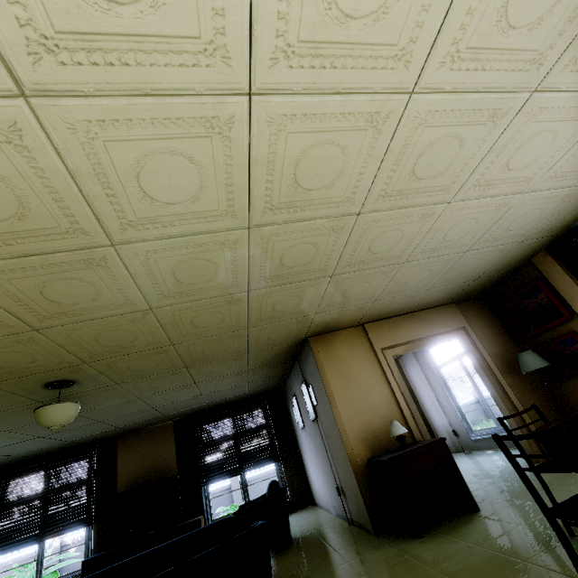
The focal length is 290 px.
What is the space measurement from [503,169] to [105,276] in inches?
142

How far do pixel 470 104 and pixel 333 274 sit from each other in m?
1.93

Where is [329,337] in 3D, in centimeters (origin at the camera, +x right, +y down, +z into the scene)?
(71, 85, 508)

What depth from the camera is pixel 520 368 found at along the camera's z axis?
5.22m

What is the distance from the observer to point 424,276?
4.25 metres

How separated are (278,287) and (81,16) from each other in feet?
8.25

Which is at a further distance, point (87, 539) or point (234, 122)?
point (87, 539)

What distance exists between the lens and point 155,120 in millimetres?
1488

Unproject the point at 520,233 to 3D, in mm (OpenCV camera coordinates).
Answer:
(3155, -756, 3936)

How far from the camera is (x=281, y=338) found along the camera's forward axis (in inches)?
186

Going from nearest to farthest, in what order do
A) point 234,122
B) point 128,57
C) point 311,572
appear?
point 128,57, point 234,122, point 311,572

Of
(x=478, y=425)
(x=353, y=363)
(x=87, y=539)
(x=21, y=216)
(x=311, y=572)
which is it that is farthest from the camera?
(x=478, y=425)

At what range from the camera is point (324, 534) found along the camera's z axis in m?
4.50

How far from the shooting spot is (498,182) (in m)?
2.80

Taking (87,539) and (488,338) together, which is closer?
(488,338)

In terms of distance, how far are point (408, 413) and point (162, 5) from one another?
203 inches

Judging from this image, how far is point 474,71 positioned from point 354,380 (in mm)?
4098

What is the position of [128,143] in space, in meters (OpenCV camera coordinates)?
(-0.86, -0.78, 1.54)

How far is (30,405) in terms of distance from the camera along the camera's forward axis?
13.5ft

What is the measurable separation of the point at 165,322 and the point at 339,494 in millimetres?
3953

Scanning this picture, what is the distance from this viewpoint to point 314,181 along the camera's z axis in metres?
2.13

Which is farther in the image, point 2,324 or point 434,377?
point 434,377

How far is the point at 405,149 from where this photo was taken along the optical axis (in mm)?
2121
